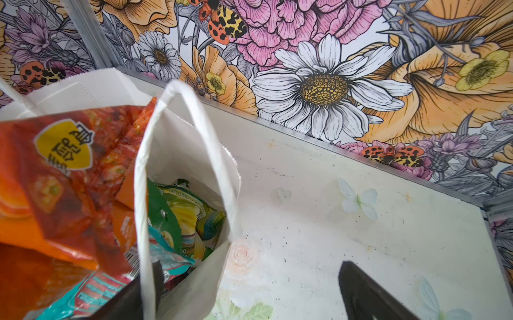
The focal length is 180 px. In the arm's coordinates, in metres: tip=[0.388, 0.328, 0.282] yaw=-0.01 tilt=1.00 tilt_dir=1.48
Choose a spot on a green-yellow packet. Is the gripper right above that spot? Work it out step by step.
Green-yellow packet: at (191, 216)
Where the gripper would land: (232, 279)
Error right in the image ≈ -0.063 m
Error up in the image ≈ 0.067 m
Image right, in the arm's axes = (cos(yaw), sin(yaw)) = (cos(-0.01), sin(-0.01)) = (1.000, -0.010)
Image up, in the arm's axes = (-sin(yaw), cos(yaw)) = (0.010, 1.000)
Move = error right × image right + error up × image up = -0.063 × (1.000, -0.010) + 0.067 × (0.010, 1.000) = (-0.062, 0.068) m
Goal = tip + move = (0.388, 0.328) + (-0.062, 0.068) = (0.326, 0.396) m
Length of the move = √((-0.062)² + 0.068²) = 0.092 m
Lined up (within 0.02 m)? 0.092 ≥ 0.02, so no
